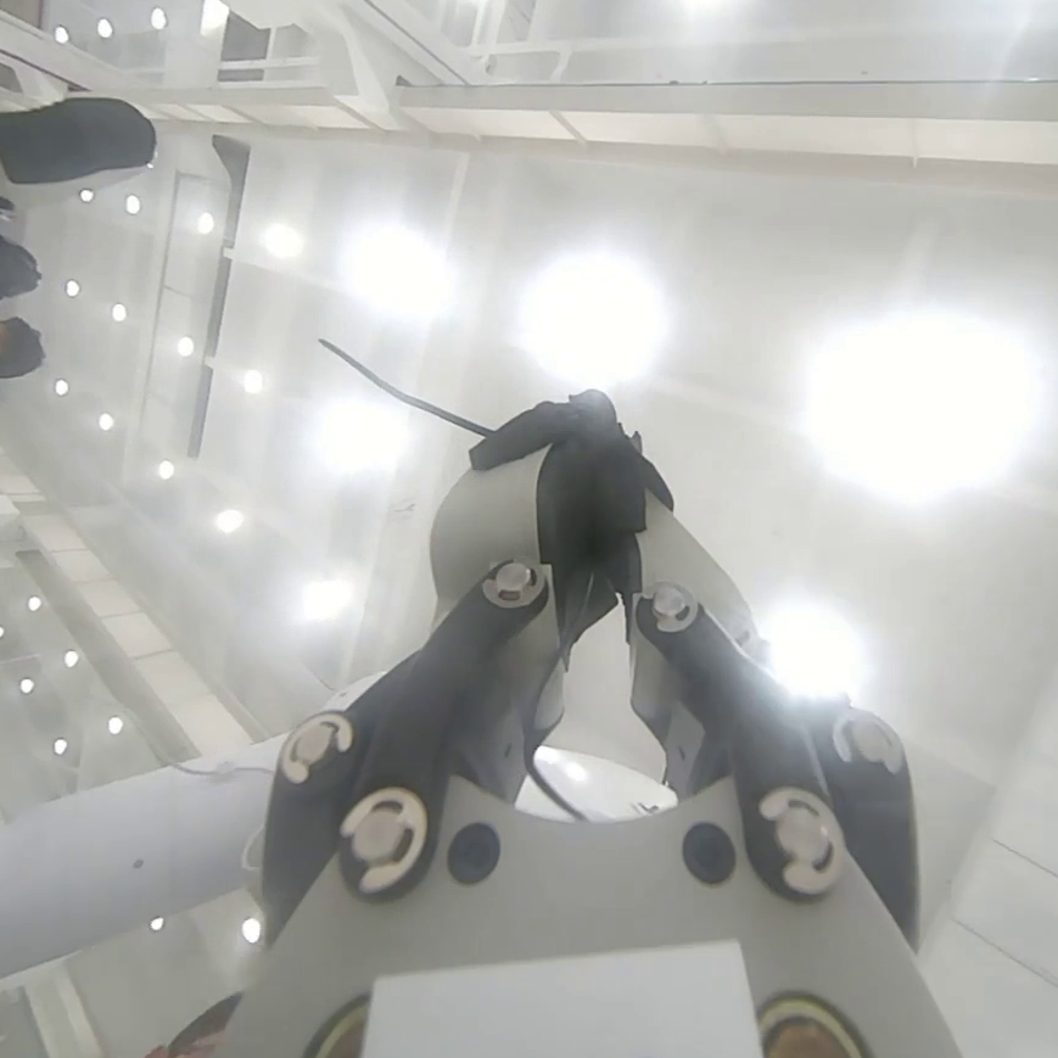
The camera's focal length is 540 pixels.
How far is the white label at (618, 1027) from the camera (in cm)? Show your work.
Real span ≈ 3.6 cm
Endpoints: (367, 1027), (756, 1027)
Apparent span = 756 - 367 = 389 px
Distance = focal length · real span / apparent span = 540 · 3.6 / 389 = 5.0 cm
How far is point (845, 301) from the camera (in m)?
4.726
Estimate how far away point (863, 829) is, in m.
0.066
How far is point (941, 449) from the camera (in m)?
4.673
